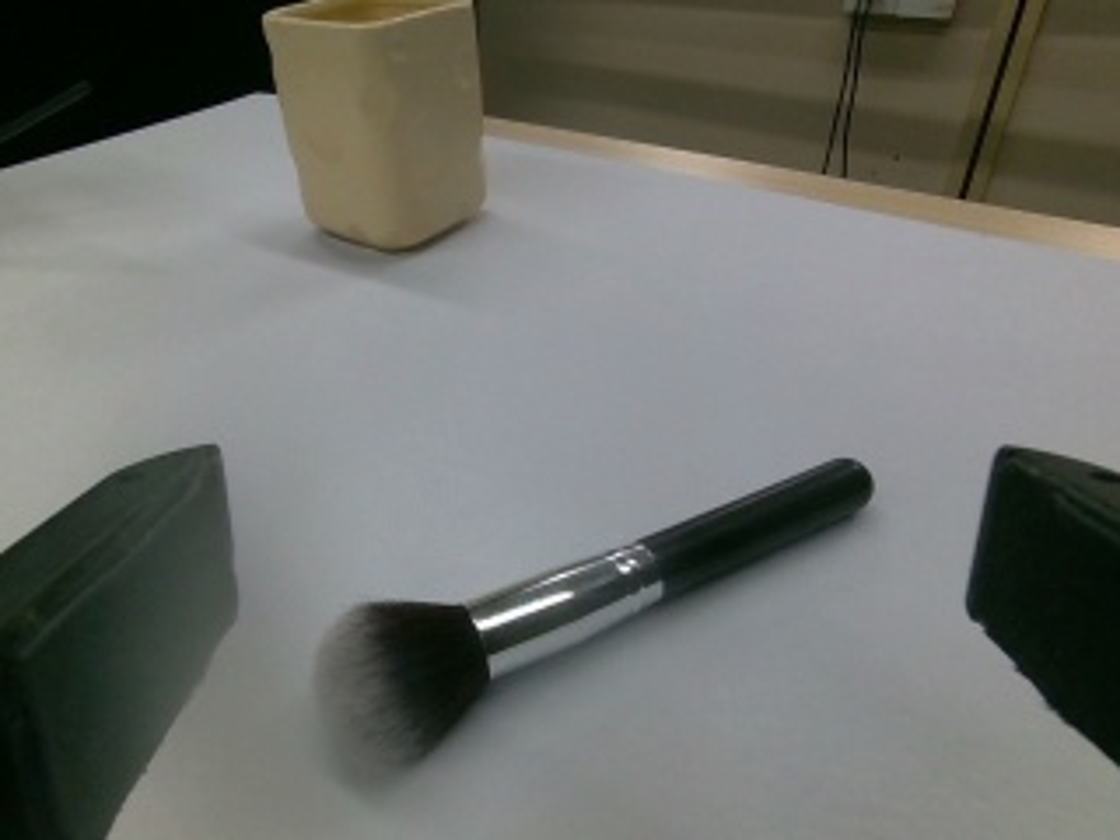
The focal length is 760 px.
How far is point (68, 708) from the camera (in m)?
0.060
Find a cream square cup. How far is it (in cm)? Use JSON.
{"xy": [376, 57], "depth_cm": 33.0}
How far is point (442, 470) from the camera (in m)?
0.253
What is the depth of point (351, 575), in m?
0.219
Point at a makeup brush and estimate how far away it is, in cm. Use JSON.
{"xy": [411, 656], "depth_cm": 16.8}
